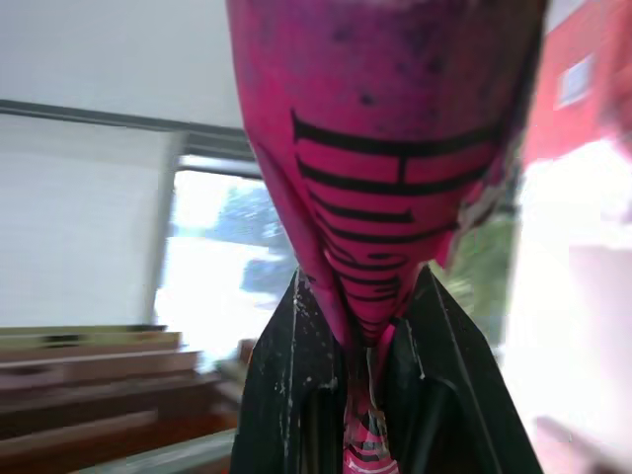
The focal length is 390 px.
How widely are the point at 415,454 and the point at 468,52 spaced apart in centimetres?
6.1

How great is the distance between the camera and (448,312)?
0.066 m

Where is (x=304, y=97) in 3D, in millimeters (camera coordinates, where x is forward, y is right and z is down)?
(48, -1, -17)

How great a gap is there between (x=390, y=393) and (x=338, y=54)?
56 millimetres

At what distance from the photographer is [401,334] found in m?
0.065

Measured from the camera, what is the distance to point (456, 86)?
0.044 metres

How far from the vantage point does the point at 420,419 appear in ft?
0.202

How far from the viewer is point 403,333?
2.53 inches

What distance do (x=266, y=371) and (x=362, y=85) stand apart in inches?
1.71

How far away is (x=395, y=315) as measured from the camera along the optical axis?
6.4 centimetres

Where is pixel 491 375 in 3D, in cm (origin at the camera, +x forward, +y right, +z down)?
(5.9, 2.7, 2.1)

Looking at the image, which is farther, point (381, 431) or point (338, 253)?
point (381, 431)

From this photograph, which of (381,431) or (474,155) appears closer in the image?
(474,155)

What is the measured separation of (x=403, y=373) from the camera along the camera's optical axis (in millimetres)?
63

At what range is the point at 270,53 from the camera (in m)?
0.047

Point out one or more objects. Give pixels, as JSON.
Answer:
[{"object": "pink book", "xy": [384, 127]}]
